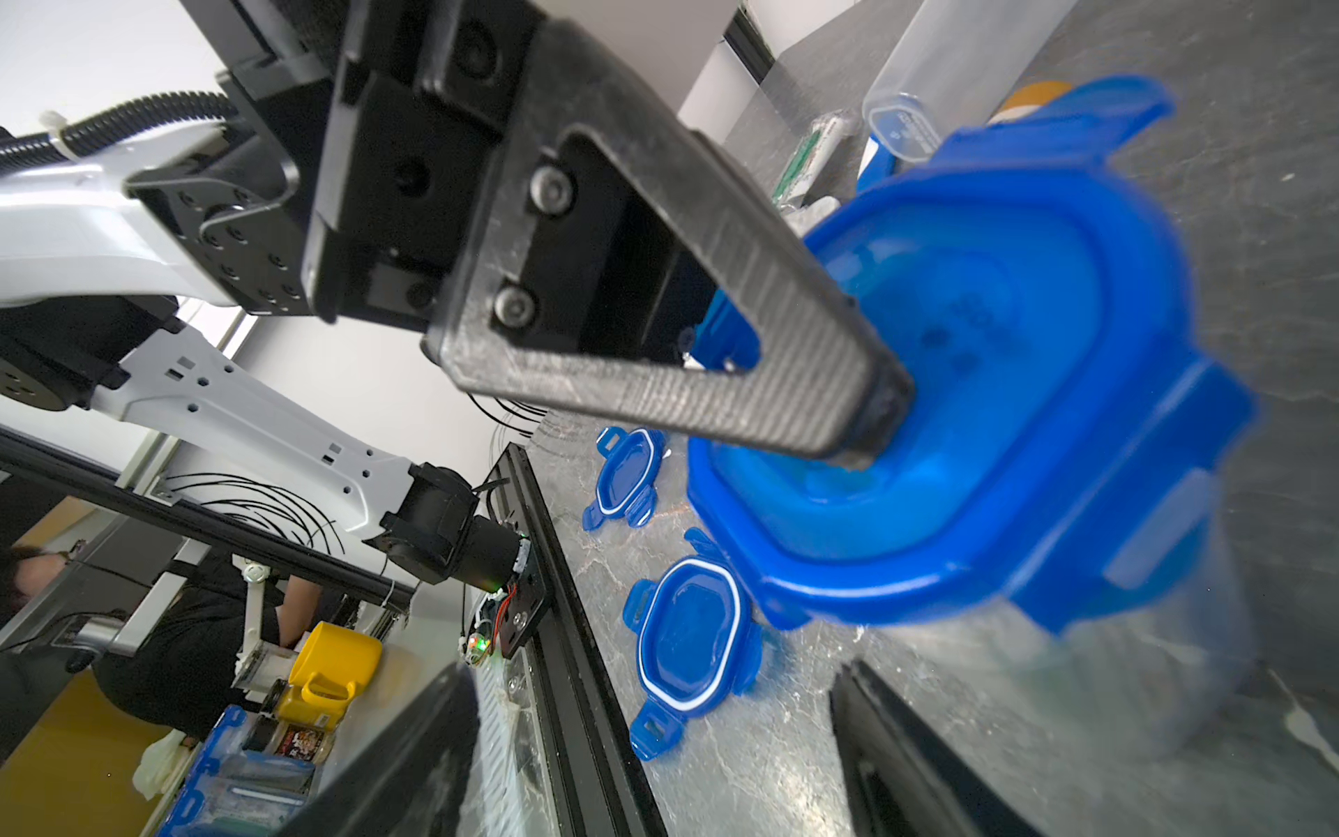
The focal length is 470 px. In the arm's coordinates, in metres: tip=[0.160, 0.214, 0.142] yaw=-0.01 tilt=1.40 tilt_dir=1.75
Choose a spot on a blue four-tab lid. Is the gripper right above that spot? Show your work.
Blue four-tab lid: at (1015, 347)
Spot straight below the gripper: (958, 810)
Gap right in the picture ≈ 0.081 m
Gap up in the picture ≈ 0.017 m
Picture right, in the arm's axes = (cos(yaw), sin(yaw)) = (cos(-0.01), sin(-0.01)) = (1.000, -0.010)
Picture up, in the arm's axes = (-sin(yaw), cos(yaw)) = (0.010, 1.000)
Move = gap right × picture right + gap up × picture up = 0.081 × (1.000, -0.010) + 0.017 × (0.010, 1.000) = (0.081, 0.016) m
Target = tip + move = (0.160, 0.214) + (0.081, 0.016) = (0.241, 0.230) m
Distance to move = √(0.081² + 0.016²) = 0.083 m
Lined up (within 0.02 m)? 0.083 ≥ 0.02, so no
